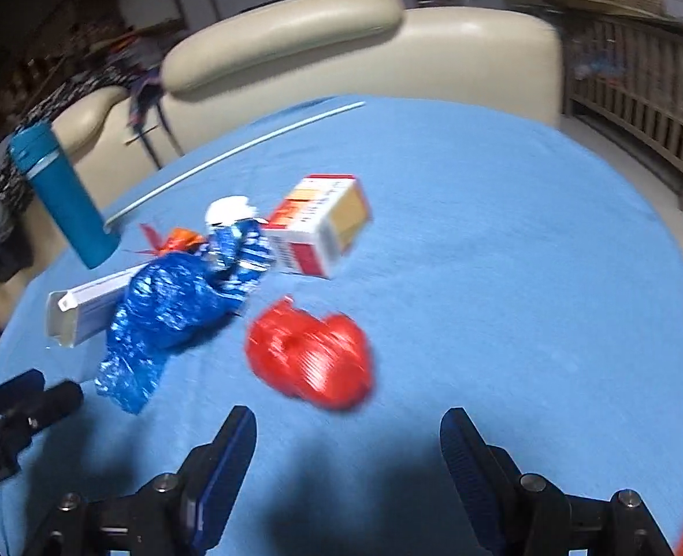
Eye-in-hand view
(1) what is distance between the surface at (587, 515) and the surface at (604, 465)
Use cm.
Solution: 10 centimetres.
(2) what is distance between the surface at (643, 264) and the surface at (266, 394)
Use cm.
Solution: 30 centimetres.
(3) what is distance between the surface at (93, 98) and the surface at (583, 468)
Use cm.
Solution: 109 centimetres.
(4) Pick the farther one: the surface at (587, 515) or the surface at (583, 468).
Solution: The surface at (583, 468).
(5) Which of the surface at (643, 264) or the surface at (93, 98) is the shorter distance from the camera?
Solution: The surface at (643, 264).
(6) Hey, which is nearer the camera, the surface at (266, 394) or the surface at (553, 393)?
Solution: The surface at (553, 393).
